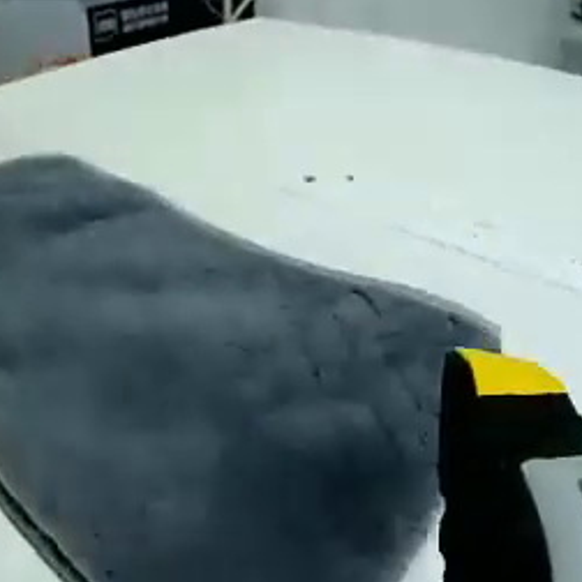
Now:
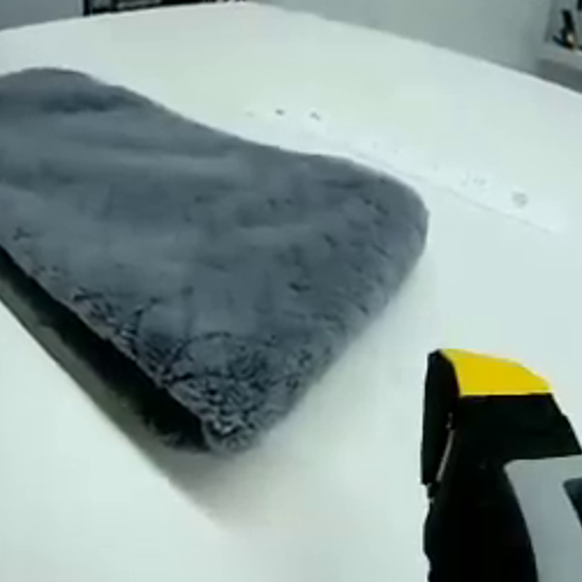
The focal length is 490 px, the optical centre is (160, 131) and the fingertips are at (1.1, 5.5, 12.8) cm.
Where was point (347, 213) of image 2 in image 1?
[411, 385]
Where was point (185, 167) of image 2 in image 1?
[204, 317]
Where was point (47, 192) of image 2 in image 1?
[35, 375]
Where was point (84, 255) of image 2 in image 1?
[77, 487]
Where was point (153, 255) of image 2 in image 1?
[166, 480]
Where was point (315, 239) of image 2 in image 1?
[370, 431]
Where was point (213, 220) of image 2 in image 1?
[240, 408]
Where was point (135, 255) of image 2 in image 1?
[143, 482]
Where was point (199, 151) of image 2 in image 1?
[222, 285]
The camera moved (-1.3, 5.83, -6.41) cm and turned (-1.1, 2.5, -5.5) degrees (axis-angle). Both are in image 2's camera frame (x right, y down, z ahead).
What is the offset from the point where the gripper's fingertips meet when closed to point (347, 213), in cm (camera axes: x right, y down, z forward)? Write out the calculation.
In image 1: (411, 385)
Lens distortion: too large to triangulate
Depth ≈ 21.6 cm
Right of the camera ≈ 8.8 cm
Down from the camera ≈ 3.9 cm
From the fingertips = (right, down, depth) - fingertips = (8.8, 3.9, 21.6) - (1.1, 5.5, 12.8) = (7.7, -1.6, 8.8) cm
Between the fingers? no
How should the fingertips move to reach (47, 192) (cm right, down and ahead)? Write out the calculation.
In image 1: (35, 375)
Lens distortion: too large to triangulate
Depth ≈ 24.0 cm
Right of the camera ≈ -5.7 cm
Down from the camera ≈ 3.1 cm
From the fingertips = (right, down, depth) - fingertips = (-5.7, 3.1, 24.0) - (1.1, 5.5, 12.8) = (-6.8, -2.4, 11.2) cm
Between the fingers? no
